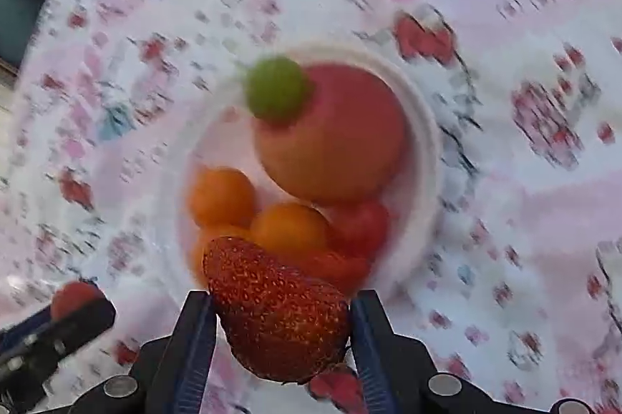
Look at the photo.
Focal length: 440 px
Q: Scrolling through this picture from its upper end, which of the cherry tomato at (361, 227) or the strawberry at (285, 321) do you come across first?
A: The cherry tomato.
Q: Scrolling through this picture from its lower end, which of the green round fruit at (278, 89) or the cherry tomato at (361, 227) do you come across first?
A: The cherry tomato.
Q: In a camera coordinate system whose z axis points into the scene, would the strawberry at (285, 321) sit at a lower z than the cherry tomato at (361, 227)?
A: Yes.
